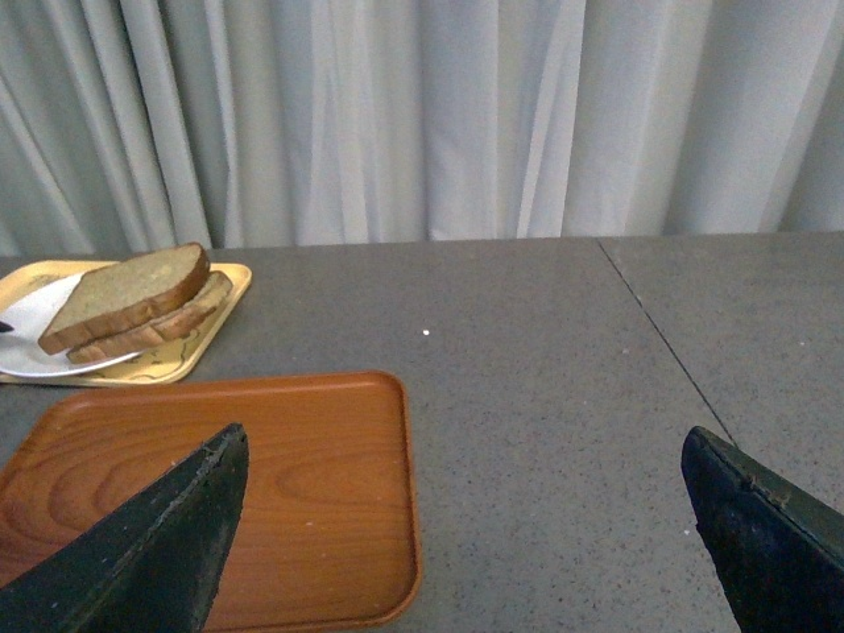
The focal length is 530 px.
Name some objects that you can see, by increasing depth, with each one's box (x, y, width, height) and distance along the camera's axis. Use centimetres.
- brown tray: [0, 372, 421, 261]; 34.8 cm
- bread slice: [67, 272, 165, 92]; 46.4 cm
- bread slice: [38, 243, 172, 112]; 47.1 cm
- yellow tray: [0, 260, 252, 126]; 50.3 cm
- white plate: [0, 273, 141, 105]; 51.0 cm
- white curtain: [0, 0, 844, 255]; 61.4 cm

